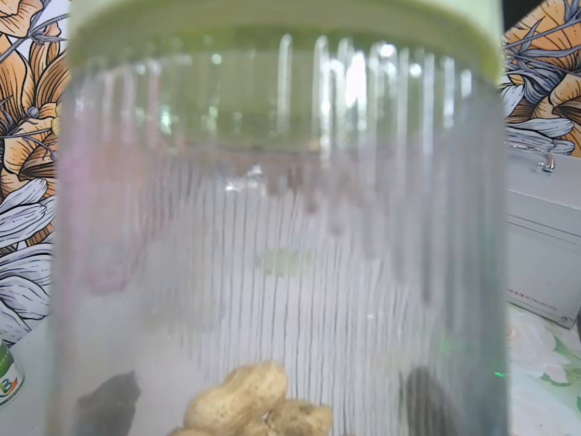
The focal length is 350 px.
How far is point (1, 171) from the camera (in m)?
0.468
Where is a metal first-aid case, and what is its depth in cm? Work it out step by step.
Location: (564, 193)
Edges: (535, 311), (570, 157)
Size in pixels = sqrt((570 - 535)^2 + (311 - 157)^2) = 158 px
Physical size ≈ 21.1 cm
Distance = focal length * physical size / size in pixels = 350 * 21.1 / 158 = 46.7 cm
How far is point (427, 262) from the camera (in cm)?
6.9
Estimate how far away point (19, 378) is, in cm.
44.4
